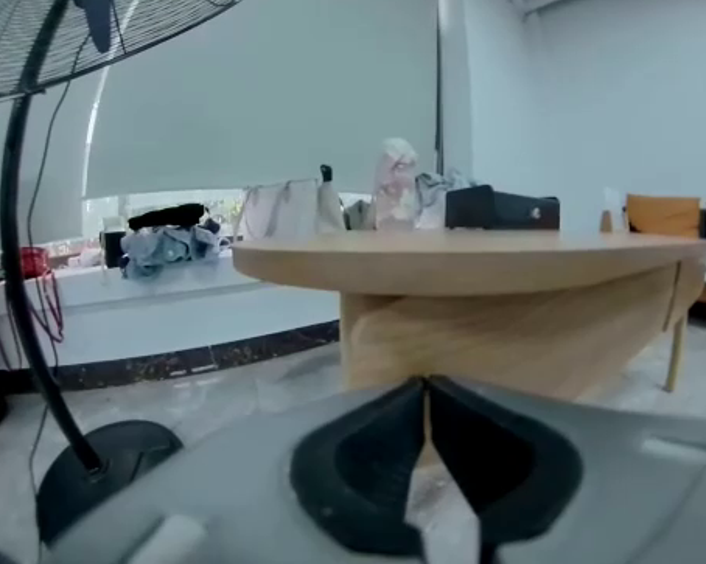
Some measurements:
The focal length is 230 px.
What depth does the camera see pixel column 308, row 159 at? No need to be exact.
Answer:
About 97 centimetres.
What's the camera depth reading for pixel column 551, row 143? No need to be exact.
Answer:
About 126 centimetres.
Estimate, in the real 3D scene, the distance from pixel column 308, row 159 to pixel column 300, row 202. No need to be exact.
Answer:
About 34 centimetres.
